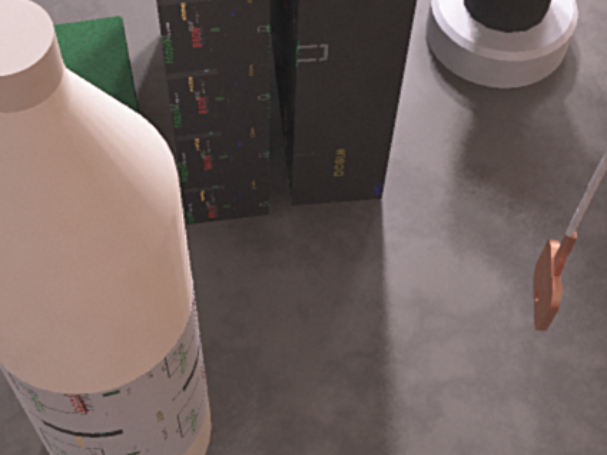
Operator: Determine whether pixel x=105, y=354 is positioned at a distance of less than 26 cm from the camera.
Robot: No
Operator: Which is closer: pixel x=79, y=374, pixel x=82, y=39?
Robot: Pixel x=79, y=374
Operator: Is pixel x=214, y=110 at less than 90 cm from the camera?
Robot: Yes
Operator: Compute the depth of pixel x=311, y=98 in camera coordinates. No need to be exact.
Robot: 54 cm
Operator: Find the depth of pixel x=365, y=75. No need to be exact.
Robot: 53 cm
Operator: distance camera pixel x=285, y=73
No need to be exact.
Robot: 59 cm
